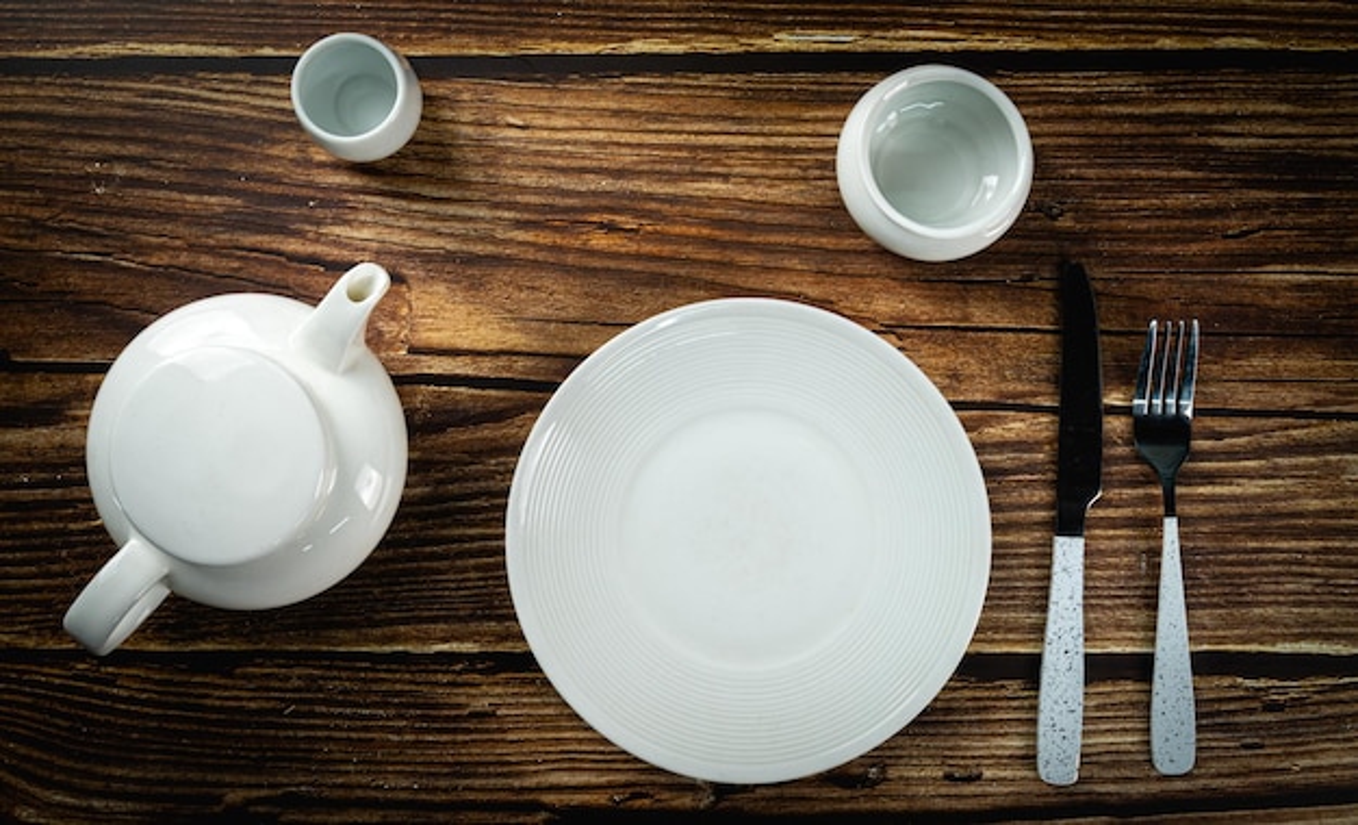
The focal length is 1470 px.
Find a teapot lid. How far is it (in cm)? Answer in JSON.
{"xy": [220, 457], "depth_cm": 56.4}
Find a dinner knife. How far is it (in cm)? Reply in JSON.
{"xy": [1072, 532], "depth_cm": 65.8}
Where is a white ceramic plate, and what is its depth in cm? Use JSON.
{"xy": [749, 539], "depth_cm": 64.4}
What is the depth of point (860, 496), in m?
0.64
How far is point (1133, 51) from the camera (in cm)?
68.0
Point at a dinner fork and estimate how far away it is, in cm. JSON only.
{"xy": [1168, 459], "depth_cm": 66.5}
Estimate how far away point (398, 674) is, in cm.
67.0
